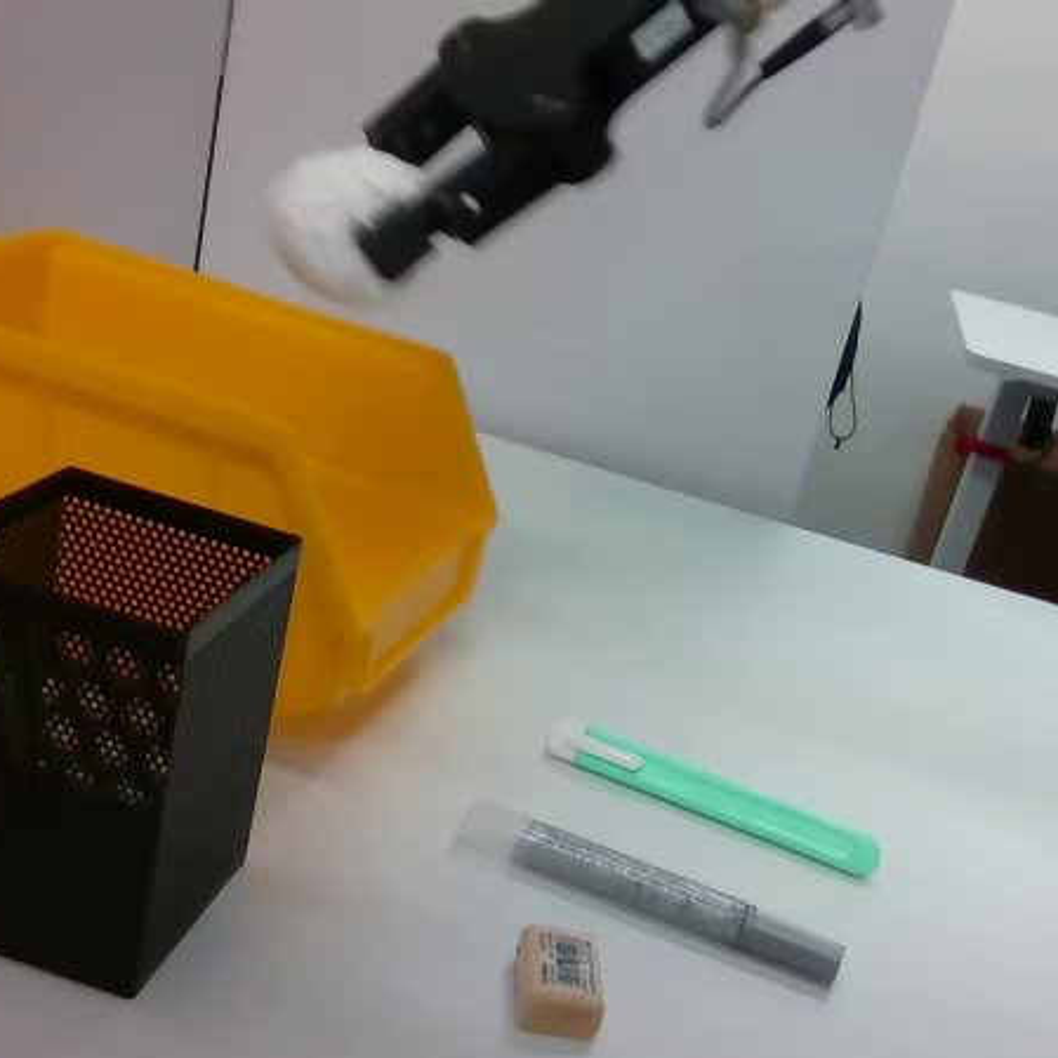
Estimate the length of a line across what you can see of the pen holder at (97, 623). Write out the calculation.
Physical span ≈ 13.0 cm
Edges: (31, 964), (118, 484)
Apparent span = √((118 − 31)² + (964 − 484)²) = 488 px
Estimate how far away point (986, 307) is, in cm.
237.6
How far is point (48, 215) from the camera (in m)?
0.753
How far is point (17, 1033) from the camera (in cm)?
35.4
